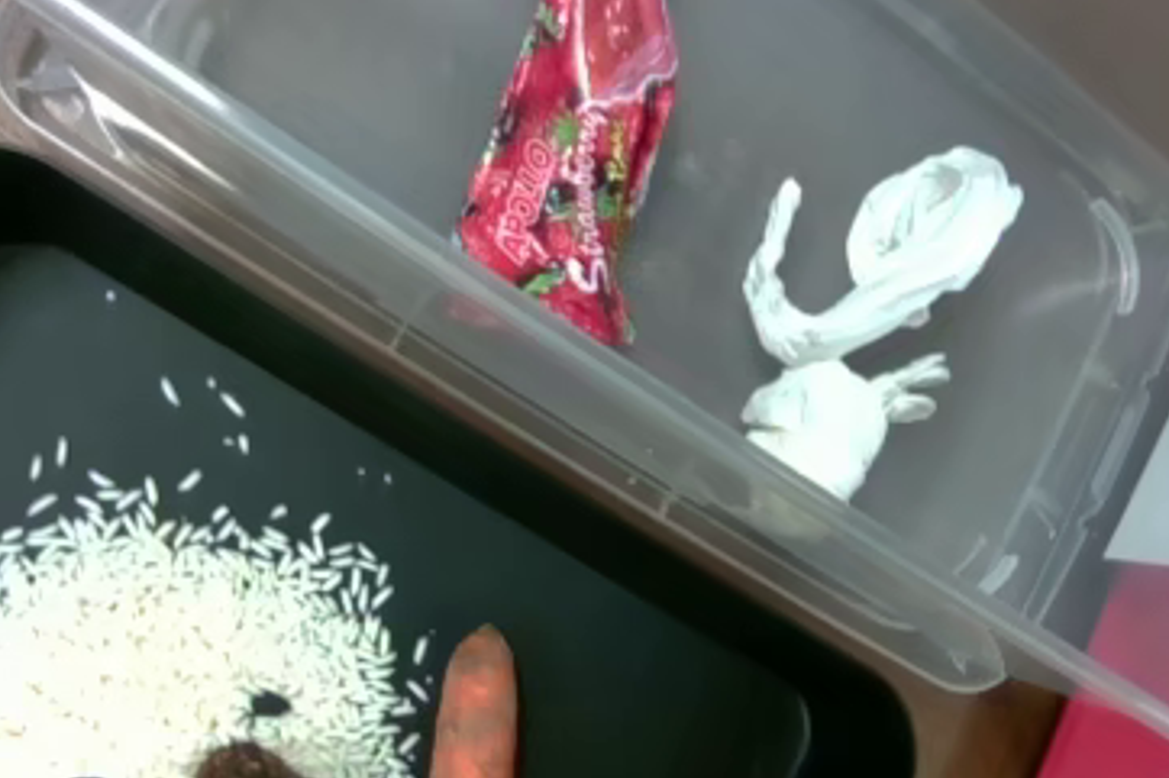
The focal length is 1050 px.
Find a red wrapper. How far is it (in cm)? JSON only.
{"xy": [560, 182], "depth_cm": 27.1}
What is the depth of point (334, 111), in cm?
27.1
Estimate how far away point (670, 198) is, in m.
0.295
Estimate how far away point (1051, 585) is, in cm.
31.7
